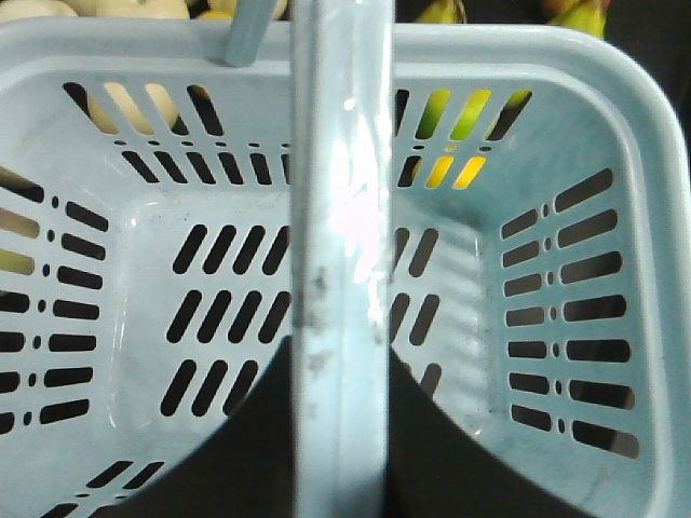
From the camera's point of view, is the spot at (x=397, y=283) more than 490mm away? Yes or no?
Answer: no
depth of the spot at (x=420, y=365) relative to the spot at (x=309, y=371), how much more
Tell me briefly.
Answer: Approximately 245mm.
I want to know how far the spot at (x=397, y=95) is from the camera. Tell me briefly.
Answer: Approximately 228mm.
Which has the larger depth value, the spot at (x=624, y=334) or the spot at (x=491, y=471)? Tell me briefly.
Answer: The spot at (x=624, y=334) lies farther out.
